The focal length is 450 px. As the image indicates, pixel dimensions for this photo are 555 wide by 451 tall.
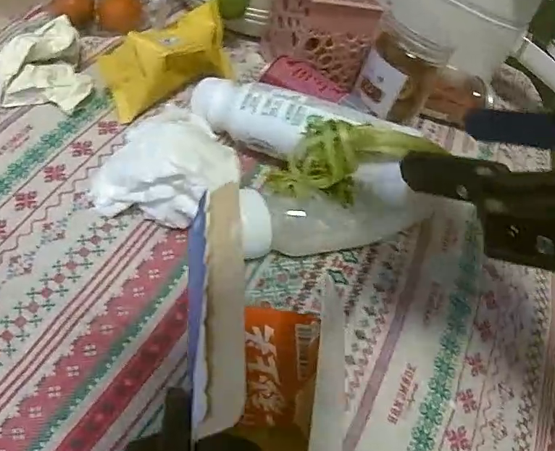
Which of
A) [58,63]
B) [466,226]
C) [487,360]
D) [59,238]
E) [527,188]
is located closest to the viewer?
[527,188]

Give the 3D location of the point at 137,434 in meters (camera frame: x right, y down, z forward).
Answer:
(-0.065, 0.100, 0.189)

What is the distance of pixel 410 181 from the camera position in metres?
0.196

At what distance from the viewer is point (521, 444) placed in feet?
0.801

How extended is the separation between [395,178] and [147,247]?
0.152m

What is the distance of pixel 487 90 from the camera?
40.6 centimetres

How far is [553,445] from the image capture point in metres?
0.254

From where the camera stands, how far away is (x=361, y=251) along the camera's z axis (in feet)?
0.974

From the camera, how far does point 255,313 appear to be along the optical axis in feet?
0.593

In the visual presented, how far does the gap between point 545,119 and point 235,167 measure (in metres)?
0.177

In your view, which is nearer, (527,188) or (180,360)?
(527,188)

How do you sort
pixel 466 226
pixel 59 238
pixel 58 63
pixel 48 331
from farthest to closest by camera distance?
pixel 466 226 > pixel 58 63 > pixel 59 238 > pixel 48 331

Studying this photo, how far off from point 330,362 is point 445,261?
0.214m

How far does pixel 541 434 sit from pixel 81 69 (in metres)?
0.456

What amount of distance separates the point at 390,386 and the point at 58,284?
20.0 cm

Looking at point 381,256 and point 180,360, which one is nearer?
point 180,360

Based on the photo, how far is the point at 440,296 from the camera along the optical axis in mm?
296

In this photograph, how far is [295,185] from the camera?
0.251 m

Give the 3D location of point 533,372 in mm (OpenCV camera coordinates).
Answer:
(200, 99, 284)

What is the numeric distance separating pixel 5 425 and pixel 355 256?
0.762ft

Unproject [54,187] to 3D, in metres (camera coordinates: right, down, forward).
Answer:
(-0.141, -0.028, 0.260)

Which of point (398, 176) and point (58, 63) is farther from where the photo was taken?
point (58, 63)

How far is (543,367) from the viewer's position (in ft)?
0.952
